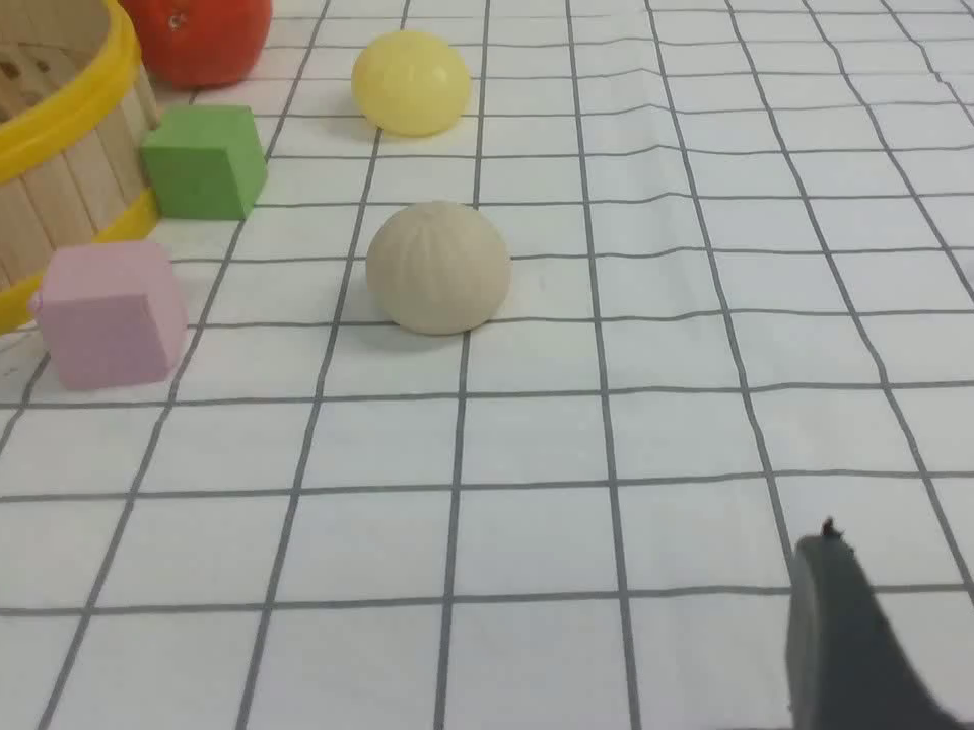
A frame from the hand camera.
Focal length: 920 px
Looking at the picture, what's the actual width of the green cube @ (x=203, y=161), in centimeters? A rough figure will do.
5

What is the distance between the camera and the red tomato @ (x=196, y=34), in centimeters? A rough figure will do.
44

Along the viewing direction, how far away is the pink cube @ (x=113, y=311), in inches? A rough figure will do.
12

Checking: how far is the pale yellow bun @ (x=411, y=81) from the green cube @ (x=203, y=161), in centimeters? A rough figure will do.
10

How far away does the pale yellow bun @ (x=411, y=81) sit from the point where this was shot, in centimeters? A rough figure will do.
42

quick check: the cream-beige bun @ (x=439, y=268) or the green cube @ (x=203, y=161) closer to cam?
cream-beige bun

